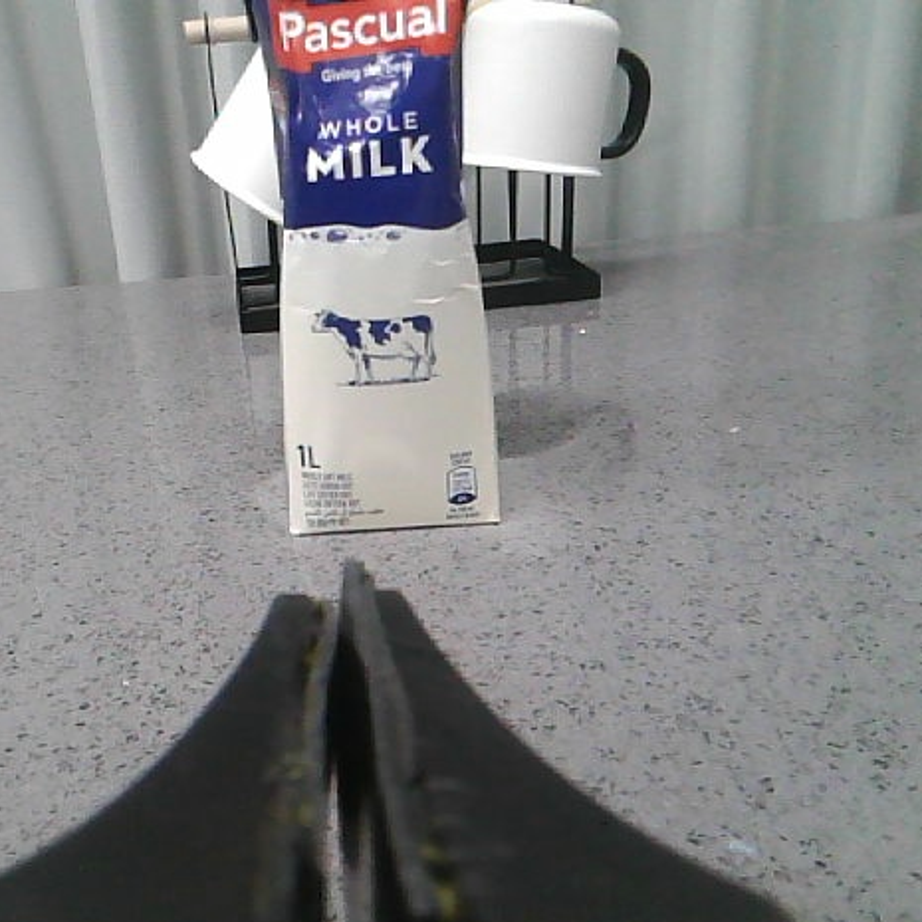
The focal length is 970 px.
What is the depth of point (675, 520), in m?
0.337
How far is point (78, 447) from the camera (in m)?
0.448
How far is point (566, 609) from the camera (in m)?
0.292
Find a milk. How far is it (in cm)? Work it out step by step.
Pixel: (383, 278)
Edges: (281, 268), (475, 255)
Apparent size = √((475 - 281)² + (268 - 255)²) = 194 px
Physical size ≈ 6.0 cm
Depth = focal length · physical size / apparent size = 970 · 6.0 / 194 = 30.0 cm
